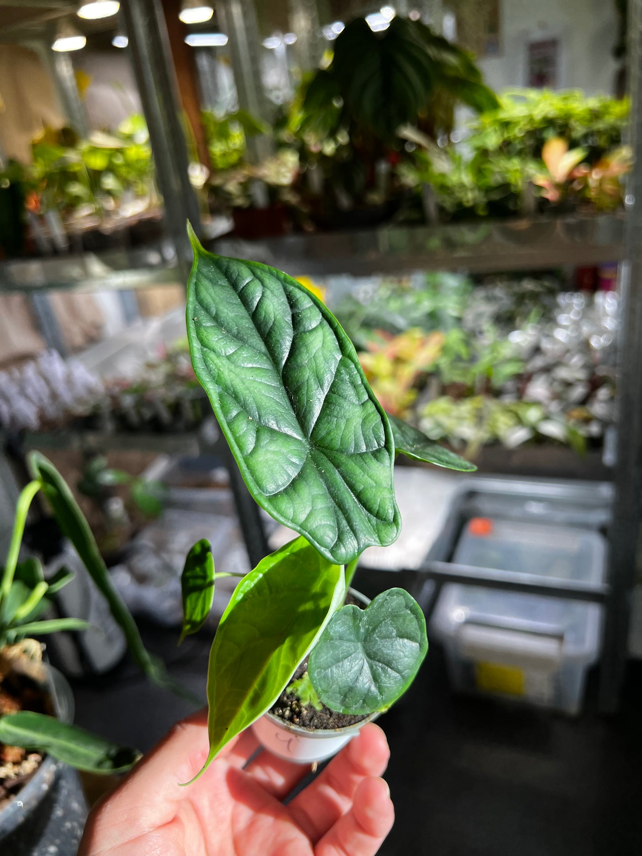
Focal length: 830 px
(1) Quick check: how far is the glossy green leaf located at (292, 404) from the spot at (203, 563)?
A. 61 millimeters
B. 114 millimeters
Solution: B
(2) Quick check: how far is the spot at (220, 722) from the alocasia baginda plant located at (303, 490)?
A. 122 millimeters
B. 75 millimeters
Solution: A
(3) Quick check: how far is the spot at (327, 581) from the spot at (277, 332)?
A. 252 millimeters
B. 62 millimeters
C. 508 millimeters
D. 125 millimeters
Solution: D
